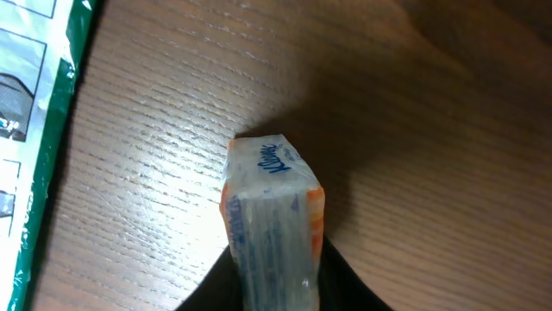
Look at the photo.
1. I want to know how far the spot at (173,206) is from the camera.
Close to 0.126 metres.
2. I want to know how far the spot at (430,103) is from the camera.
Close to 0.108 metres.
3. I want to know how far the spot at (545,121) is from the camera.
Close to 0.108 metres.
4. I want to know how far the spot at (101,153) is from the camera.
Close to 0.120 metres.
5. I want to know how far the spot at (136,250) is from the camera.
Close to 0.134 metres.
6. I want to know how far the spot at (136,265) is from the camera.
Close to 0.137 metres.
